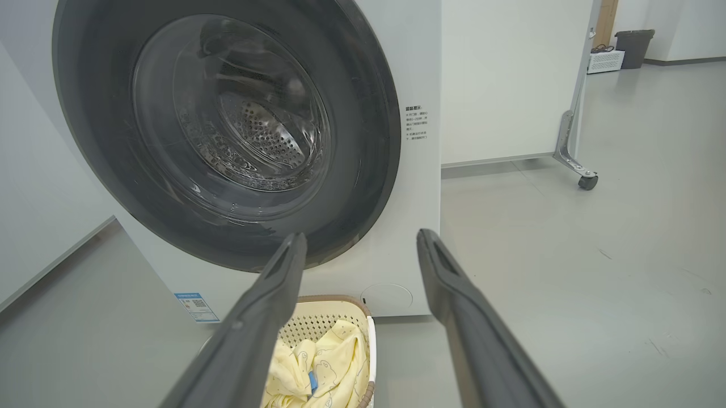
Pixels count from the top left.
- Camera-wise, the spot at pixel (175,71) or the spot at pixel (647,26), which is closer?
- the spot at pixel (175,71)
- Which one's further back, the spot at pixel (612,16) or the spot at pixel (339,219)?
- the spot at pixel (612,16)
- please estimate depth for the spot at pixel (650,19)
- around 241.9 cm
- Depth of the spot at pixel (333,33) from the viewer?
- around 30.3 cm
